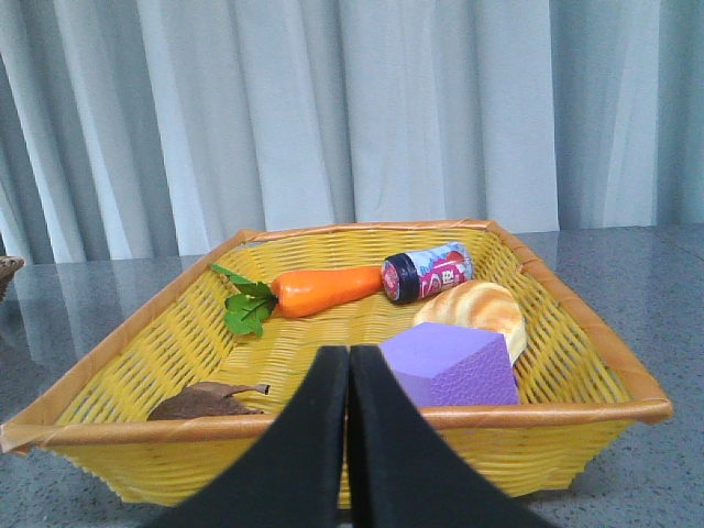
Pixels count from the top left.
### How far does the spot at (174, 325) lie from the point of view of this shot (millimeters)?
377 millimeters

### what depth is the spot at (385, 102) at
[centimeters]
68.1 centimeters

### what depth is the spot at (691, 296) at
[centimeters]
49.7 centimeters

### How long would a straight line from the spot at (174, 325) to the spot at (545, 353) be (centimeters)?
24.6 centimeters

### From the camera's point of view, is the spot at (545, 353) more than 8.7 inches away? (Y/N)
Y

